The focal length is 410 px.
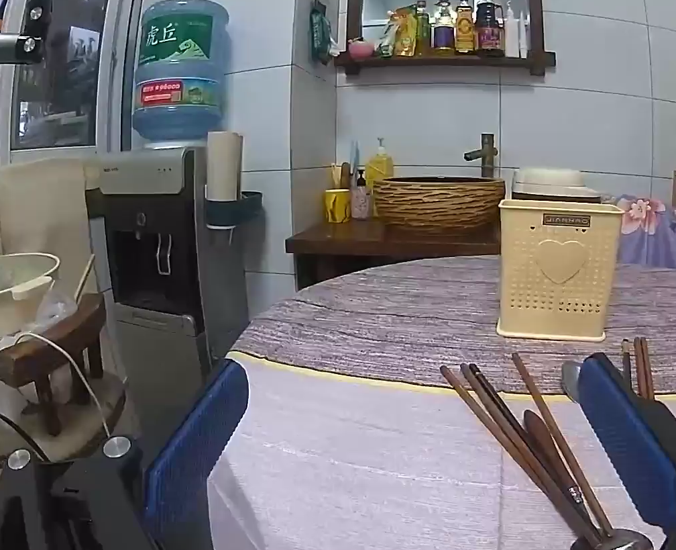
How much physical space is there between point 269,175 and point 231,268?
0.28m

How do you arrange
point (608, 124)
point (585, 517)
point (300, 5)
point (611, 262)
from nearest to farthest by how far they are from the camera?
1. point (585, 517)
2. point (611, 262)
3. point (300, 5)
4. point (608, 124)

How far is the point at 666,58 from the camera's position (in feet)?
3.24

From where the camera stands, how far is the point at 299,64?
1074mm

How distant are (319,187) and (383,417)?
1.08 meters

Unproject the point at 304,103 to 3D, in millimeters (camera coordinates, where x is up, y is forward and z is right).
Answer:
(506, 1154, -113)

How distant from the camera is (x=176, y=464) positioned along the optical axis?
0.244ft

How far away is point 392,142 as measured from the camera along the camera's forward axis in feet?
4.58

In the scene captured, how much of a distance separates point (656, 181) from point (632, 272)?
2.877 feet

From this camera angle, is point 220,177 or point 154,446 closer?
point 154,446

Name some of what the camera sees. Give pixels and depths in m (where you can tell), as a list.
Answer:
- cream perforated utensil holder (560,272): 0.401 m
- water dispenser (157,221)

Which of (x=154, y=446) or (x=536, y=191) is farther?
(x=536, y=191)

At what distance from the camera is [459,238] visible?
1.00m

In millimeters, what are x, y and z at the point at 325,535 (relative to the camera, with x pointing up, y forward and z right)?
(-154, 209, -14)

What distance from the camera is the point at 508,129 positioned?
49.81 inches

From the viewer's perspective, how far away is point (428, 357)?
1.381 ft

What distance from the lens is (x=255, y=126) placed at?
1111 mm

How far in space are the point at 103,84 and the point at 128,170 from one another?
32.8 centimetres
